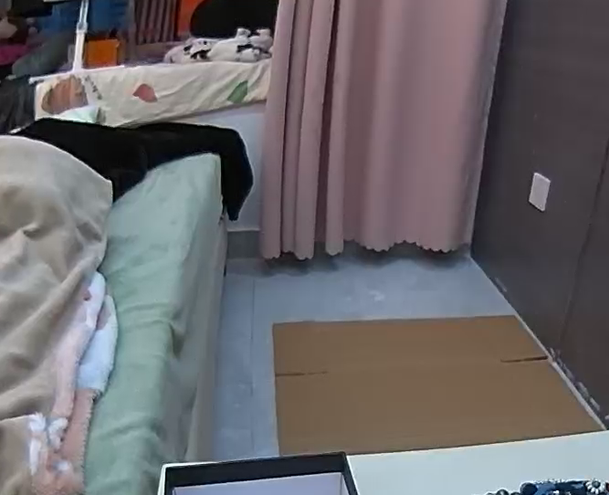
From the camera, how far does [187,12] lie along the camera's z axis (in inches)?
90.01

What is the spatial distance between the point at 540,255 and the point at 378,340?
480 millimetres

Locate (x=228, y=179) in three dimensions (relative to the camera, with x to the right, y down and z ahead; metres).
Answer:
(-0.193, -0.174, 1.406)

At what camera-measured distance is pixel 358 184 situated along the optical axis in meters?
1.73

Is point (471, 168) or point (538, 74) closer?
point (538, 74)

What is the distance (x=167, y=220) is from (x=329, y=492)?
66.6 centimetres

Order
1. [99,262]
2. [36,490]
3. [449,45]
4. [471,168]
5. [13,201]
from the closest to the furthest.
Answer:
1. [36,490]
2. [13,201]
3. [99,262]
4. [449,45]
5. [471,168]

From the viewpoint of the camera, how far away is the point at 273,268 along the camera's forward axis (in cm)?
181.8

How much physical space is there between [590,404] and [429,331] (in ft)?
1.52

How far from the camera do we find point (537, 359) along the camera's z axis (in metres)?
1.28

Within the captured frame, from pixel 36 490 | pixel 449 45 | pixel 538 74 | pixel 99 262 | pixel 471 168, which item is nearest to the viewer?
pixel 36 490

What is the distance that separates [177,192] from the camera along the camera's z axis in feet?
3.42

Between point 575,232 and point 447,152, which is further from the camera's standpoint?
point 447,152

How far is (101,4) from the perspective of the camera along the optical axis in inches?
83.13

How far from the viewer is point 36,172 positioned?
660 mm

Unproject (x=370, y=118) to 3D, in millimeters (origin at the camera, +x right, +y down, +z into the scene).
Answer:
(179, -389, 1653)

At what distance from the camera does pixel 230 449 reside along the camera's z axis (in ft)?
3.35

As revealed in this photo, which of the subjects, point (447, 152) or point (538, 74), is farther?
point (447, 152)

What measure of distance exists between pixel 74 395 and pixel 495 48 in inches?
62.20

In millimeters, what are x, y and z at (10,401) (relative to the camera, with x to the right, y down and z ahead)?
(-233, 98, 383)

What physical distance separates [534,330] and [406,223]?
572 millimetres

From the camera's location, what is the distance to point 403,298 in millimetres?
1605

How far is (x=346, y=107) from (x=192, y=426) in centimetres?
115.5
